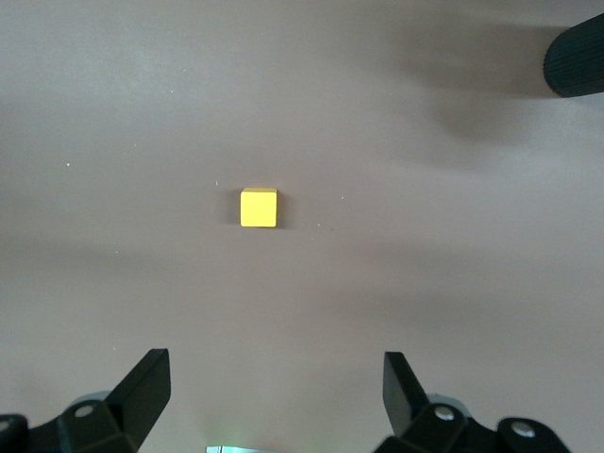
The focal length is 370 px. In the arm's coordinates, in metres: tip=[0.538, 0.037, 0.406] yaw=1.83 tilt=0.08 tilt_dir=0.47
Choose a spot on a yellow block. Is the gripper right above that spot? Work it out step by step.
Yellow block: pixel (259, 200)
Going straight down, the gripper lands at: (290, 215)
Offset right in the picture ≈ -0.042 m
Offset up in the picture ≈ 0.031 m
Picture right, in the arm's axes = (cos(yaw), sin(yaw)) = (cos(1.83), sin(1.83)) = (-0.256, 0.967)
Picture up, in the arm's axes = (-sin(yaw), cos(yaw)) = (-0.967, -0.256)
Move = offset right * picture right + offset up * picture up = -0.042 * (-0.256, 0.967) + 0.031 * (-0.967, -0.256) = (-0.019, -0.049) m
New position = tip + move = (0.538, 0.037) + (-0.019, -0.049) = (0.519, -0.012) m
Length of the move = sqrt((-0.019)^2 + (-0.049)^2) = 0.053 m
Lined up (within 0.02 m)? 0.053 >= 0.02, so no
